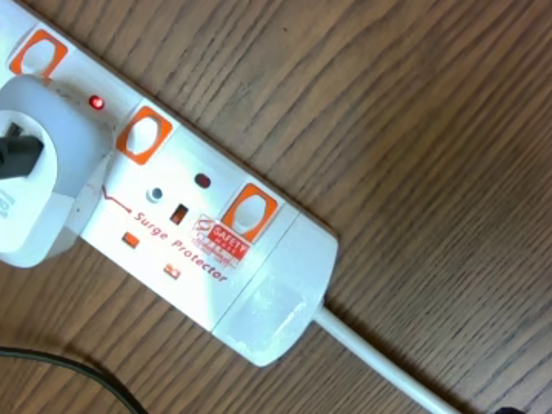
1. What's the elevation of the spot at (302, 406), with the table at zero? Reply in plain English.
Relative to the table, the height of the spot at (302, 406) is 0 millimeters.
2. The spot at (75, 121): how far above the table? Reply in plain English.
Measured up from the table, the spot at (75, 121) is at 55 millimeters.
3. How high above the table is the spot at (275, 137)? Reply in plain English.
Relative to the table, the height of the spot at (275, 137) is 0 millimeters.
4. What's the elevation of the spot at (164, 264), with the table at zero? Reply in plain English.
Relative to the table, the height of the spot at (164, 264) is 26 millimeters.
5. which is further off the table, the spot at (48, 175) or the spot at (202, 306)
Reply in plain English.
Of the spot at (48, 175) and the spot at (202, 306), the spot at (48, 175) is higher.
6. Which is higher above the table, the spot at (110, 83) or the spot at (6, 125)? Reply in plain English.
Of the spot at (110, 83) and the spot at (6, 125), the spot at (6, 125) is higher.
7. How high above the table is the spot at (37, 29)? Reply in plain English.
The spot at (37, 29) is 20 millimeters above the table.
